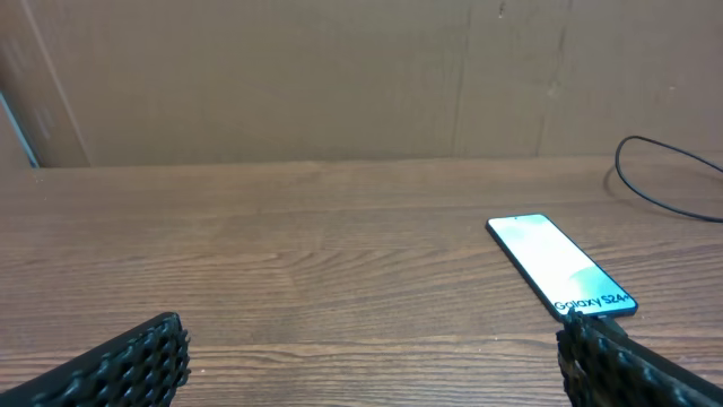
> For alignment with the phone, would you move the gripper left or right?
right
> How far off is the phone from whoever took this picture, in mm?
344
